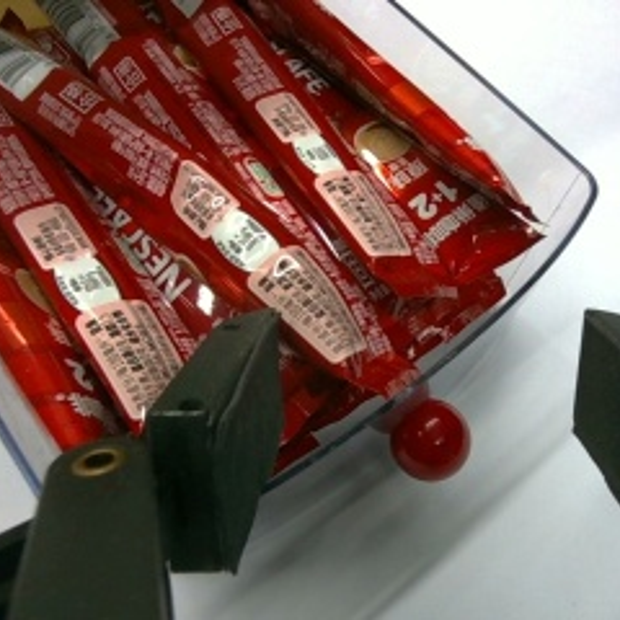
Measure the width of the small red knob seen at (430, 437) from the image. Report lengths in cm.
1.7 centimeters
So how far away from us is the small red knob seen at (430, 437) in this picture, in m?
0.115 meters
